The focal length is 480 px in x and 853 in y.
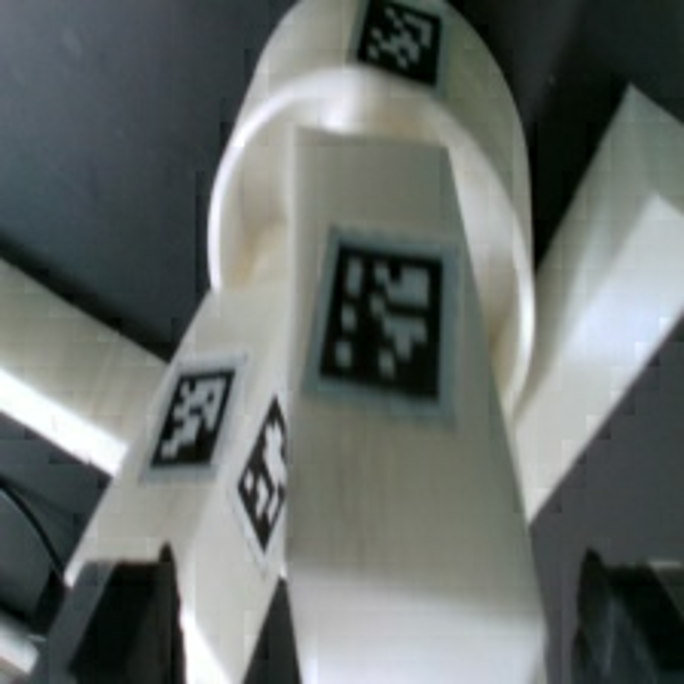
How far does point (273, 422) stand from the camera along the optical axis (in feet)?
0.467

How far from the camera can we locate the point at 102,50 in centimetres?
16.7

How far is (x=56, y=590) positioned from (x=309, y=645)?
36.2 cm

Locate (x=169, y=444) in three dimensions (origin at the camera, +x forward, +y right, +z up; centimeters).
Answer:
(13.6, -5.0, -1.7)

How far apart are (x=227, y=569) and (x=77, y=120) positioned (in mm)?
118

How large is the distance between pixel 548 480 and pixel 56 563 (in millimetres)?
324

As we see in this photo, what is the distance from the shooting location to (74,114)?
0.181m

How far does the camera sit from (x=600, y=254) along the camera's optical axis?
129mm

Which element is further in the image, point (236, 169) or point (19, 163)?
point (19, 163)

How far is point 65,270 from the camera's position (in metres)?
0.218

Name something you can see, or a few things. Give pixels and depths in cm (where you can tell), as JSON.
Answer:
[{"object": "round seat", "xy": [337, 123]}, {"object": "tagged leg", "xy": [383, 367], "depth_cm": 8.0}]

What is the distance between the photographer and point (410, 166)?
100 millimetres

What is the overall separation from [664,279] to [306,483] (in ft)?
0.336

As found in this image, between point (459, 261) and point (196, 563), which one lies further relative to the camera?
point (196, 563)

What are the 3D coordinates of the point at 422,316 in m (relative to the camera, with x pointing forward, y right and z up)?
(0.084, 0.013, 0.002)

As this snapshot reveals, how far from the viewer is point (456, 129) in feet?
0.377

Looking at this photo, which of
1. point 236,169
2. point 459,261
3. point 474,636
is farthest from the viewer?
point 236,169

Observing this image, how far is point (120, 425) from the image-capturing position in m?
0.212
